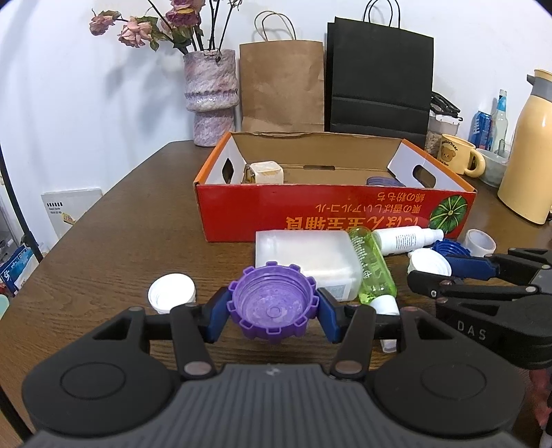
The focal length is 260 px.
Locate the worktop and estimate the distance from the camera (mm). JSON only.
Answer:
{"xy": [114, 241], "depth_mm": 284}

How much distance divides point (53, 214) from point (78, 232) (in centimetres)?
93.2

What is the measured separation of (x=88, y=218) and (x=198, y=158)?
0.28 m

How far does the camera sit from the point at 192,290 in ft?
0.66

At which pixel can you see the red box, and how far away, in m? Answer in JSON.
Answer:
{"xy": [331, 207], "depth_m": 0.253}

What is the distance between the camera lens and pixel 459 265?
181 mm

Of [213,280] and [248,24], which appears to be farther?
[248,24]

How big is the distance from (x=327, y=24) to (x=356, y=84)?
182mm

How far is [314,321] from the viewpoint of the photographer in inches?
7.67

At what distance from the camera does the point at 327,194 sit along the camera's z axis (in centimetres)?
24.5

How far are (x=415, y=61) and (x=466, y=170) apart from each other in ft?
0.95

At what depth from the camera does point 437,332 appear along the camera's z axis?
0.07 m

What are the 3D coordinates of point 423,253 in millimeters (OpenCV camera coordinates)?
(132, 21, 200)

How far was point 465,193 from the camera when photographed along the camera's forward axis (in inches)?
9.59

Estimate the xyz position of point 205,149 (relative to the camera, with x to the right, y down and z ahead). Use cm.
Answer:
(-16.3, -19.2, 58.0)

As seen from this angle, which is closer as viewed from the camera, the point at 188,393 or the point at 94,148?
the point at 188,393

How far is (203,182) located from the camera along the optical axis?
255 millimetres

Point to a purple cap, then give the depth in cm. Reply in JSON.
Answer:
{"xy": [273, 307], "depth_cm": 14.5}

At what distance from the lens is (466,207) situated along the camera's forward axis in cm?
25.5

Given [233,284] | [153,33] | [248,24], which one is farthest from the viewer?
[248,24]
